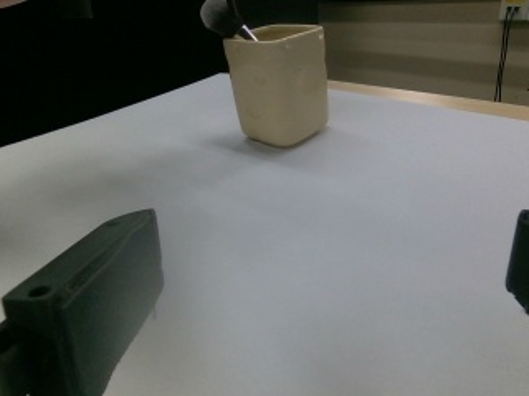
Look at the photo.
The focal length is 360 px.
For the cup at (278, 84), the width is 9.6cm.
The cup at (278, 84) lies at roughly 33.6cm from the camera.
